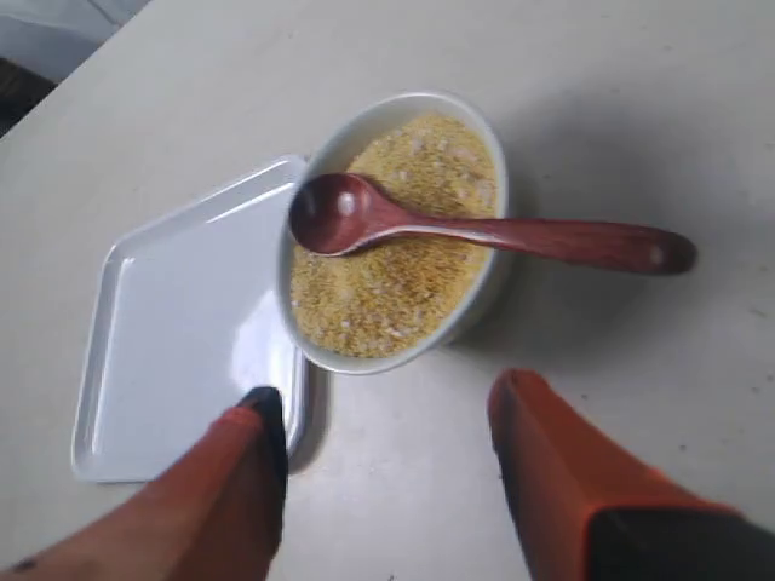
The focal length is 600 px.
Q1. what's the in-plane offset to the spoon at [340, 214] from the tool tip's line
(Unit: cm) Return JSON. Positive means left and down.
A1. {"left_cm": 2.0, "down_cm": -0.2}

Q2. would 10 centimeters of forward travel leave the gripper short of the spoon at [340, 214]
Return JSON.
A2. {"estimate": true}

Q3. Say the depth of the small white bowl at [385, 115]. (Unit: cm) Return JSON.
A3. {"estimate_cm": 27.1}

